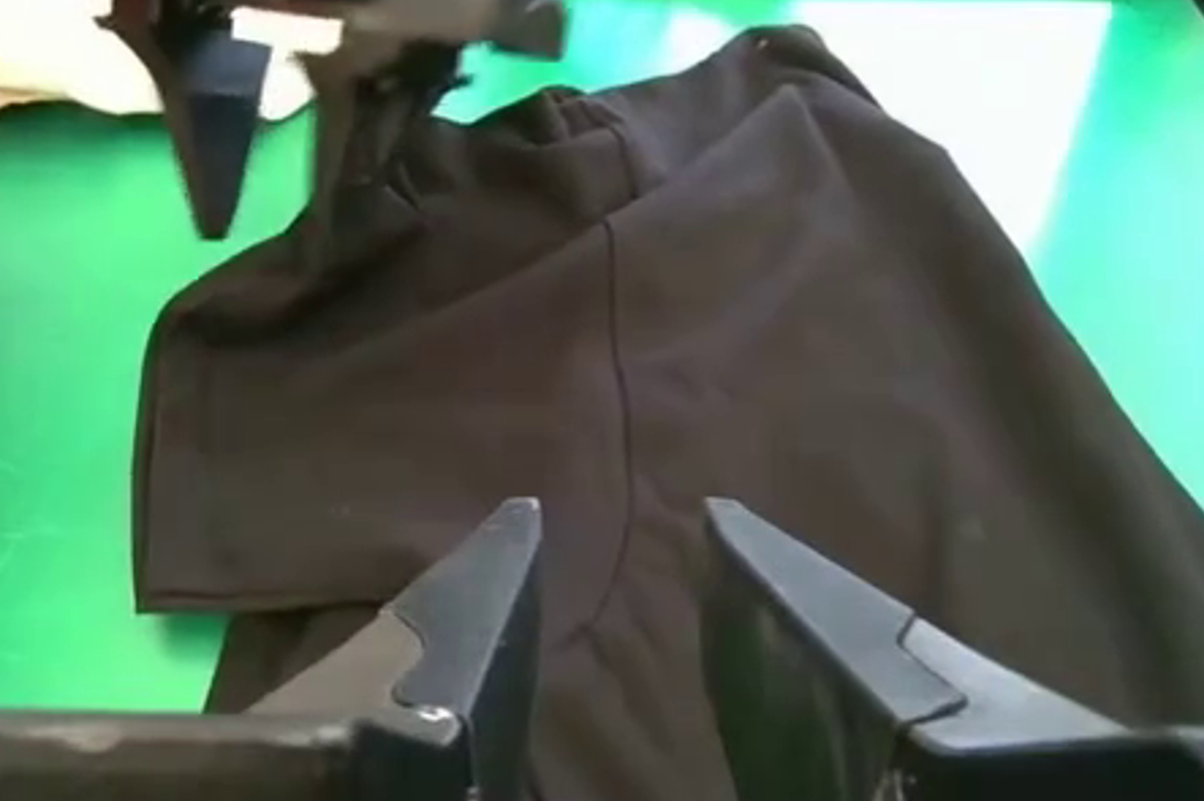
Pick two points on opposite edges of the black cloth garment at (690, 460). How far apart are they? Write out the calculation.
Real span: about 28.7 cm
Edge pixels: (140, 585), (1091, 370)
Span in the image = sqrt((1091 - 140)^2 + (585 - 370)^2) = 975 px
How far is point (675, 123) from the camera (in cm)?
37.1
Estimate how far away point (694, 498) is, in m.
0.251
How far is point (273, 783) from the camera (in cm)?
3.5
